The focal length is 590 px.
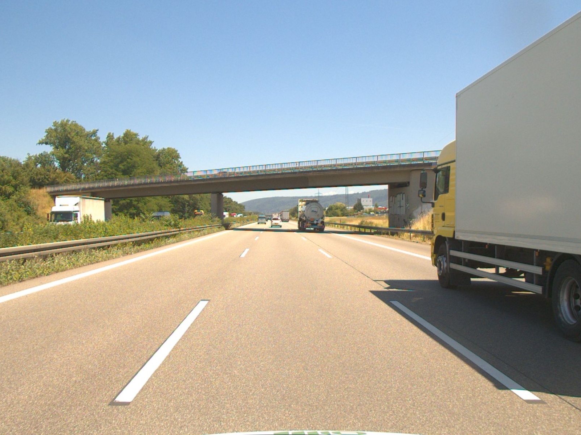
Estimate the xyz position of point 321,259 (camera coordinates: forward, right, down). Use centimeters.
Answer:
(2181, 117, 148)

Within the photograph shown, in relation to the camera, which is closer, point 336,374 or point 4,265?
point 336,374

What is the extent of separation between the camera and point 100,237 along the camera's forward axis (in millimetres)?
22435

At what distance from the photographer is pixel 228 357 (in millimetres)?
6455

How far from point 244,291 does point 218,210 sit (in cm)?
6393

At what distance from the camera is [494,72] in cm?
1010

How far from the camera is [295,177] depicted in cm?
6598

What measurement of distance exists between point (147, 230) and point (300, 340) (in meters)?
23.0

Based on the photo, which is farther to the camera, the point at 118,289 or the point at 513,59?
the point at 118,289

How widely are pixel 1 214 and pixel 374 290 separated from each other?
6658 cm

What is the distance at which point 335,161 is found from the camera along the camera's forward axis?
61597 mm

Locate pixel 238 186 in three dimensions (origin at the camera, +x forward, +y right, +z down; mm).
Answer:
(72754, -6487, -3691)

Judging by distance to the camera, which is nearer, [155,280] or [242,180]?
[155,280]

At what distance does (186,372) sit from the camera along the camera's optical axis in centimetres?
586

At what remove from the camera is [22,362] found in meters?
6.14

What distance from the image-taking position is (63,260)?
16.4 m

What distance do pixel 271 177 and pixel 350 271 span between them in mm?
50735

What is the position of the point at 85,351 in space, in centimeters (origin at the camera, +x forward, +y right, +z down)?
(670, -234, 147)

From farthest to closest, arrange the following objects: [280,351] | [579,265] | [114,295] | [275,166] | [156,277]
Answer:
[275,166], [156,277], [114,295], [579,265], [280,351]

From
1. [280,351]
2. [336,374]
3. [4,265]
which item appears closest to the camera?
[336,374]

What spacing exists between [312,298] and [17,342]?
562cm

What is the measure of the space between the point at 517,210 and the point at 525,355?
3110mm

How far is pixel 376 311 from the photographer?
977 centimetres
